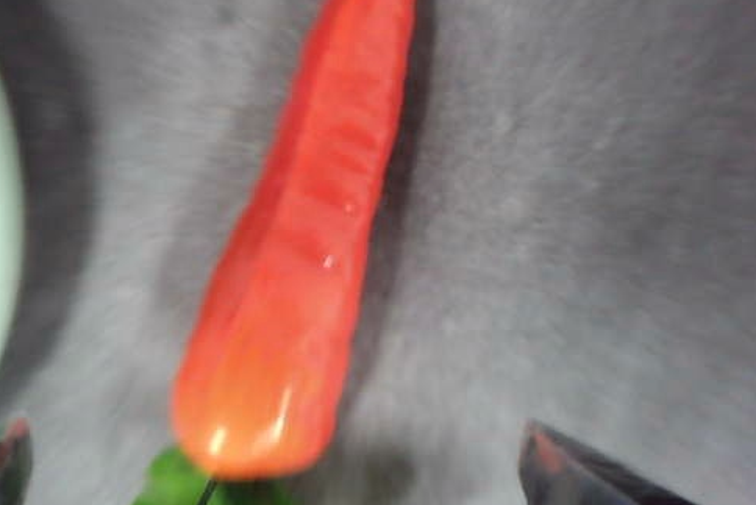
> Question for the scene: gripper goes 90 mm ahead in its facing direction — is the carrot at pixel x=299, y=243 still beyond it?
No.
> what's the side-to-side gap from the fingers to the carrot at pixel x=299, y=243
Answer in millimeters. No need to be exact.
Right by 5 mm.
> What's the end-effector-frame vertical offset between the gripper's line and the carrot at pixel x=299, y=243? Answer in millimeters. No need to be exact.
Up by 25 mm.
